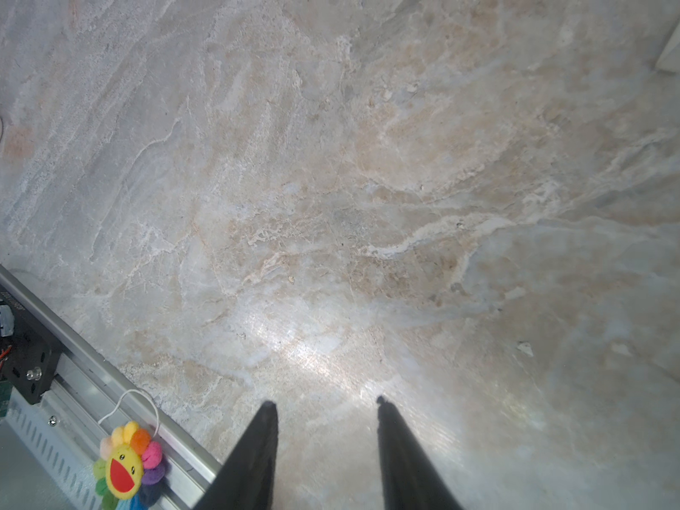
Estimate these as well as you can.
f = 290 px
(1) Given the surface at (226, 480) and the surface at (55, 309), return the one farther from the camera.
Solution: surface at (55, 309)
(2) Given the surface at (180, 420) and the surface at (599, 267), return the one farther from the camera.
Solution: surface at (180, 420)
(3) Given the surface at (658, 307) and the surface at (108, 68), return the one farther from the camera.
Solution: surface at (108, 68)
